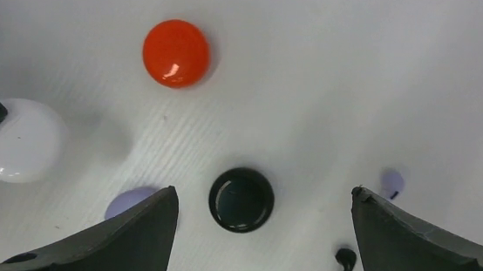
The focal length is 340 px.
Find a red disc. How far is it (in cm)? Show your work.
Location: (176, 57)
Endpoints: (176, 20), (176, 87)
Size in the image = 87 - 20 = 67 px
Actual size ≈ 4.7 cm
Distance from the camera = focal length * actual size / size in the image = 340 * 4.7 / 67 = 23.9 cm
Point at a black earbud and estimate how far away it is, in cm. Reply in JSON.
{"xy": [347, 258], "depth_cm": 25.8}
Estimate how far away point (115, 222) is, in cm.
10.1
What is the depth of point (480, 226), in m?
0.267
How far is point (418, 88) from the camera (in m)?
0.262
